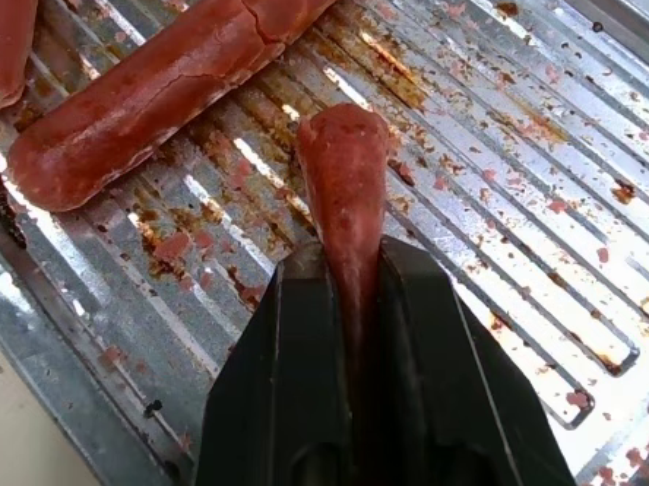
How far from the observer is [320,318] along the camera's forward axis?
2.88 inches

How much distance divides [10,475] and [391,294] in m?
0.079

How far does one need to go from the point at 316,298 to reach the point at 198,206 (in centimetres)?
4.9

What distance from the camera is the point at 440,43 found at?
0.435 ft

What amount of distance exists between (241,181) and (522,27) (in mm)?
76

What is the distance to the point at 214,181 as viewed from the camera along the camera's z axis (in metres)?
0.118

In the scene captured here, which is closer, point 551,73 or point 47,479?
point 47,479

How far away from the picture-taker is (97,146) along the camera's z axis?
0.106 m

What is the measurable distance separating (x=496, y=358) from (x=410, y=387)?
0.043 ft

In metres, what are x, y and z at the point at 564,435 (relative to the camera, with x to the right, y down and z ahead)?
(0.043, 0.034, 0.105)

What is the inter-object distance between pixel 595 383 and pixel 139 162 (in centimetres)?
9.7

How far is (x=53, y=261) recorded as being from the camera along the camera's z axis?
113mm

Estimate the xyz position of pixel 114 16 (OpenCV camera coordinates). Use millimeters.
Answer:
(-49, -53, 132)

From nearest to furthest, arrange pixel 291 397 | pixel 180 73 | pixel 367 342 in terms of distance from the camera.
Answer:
pixel 291 397
pixel 367 342
pixel 180 73

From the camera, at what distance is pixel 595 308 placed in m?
0.114

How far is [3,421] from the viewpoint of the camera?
10.8 centimetres

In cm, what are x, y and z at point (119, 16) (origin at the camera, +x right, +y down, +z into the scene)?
(-4.8, -5.3, 13.2)

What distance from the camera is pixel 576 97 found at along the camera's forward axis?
129 mm

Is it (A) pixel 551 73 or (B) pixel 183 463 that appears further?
(A) pixel 551 73

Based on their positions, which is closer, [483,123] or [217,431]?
[217,431]

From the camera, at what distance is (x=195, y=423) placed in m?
0.104

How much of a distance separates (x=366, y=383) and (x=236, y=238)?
45 millimetres

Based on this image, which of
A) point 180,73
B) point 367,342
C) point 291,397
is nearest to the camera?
point 291,397
